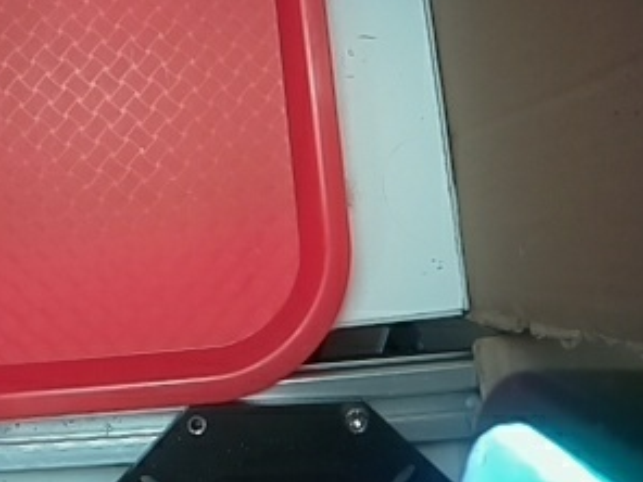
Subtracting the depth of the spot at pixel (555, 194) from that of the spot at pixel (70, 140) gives 47 mm.
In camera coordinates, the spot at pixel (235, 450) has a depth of 269 mm.
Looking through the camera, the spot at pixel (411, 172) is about 306 mm away.
